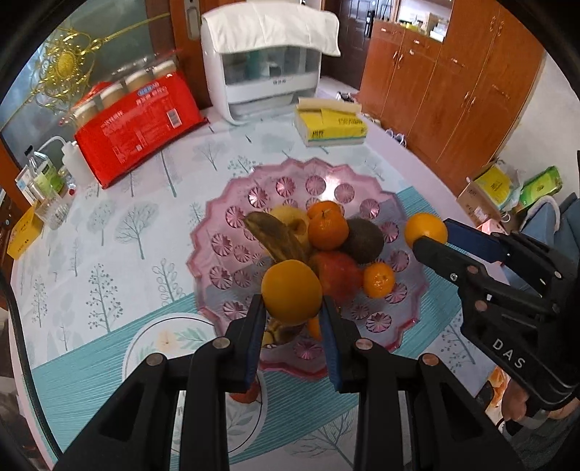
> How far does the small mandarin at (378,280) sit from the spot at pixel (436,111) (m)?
About 1.751 metres apart.
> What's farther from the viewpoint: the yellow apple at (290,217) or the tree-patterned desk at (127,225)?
My answer is the tree-patterned desk.
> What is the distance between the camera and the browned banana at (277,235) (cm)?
21.4 centimetres from the camera.
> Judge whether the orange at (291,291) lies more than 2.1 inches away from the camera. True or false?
true
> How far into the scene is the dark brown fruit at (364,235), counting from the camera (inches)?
The depth is 9.7 inches.
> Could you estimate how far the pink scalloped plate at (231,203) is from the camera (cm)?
It's 27.6 centimetres away.
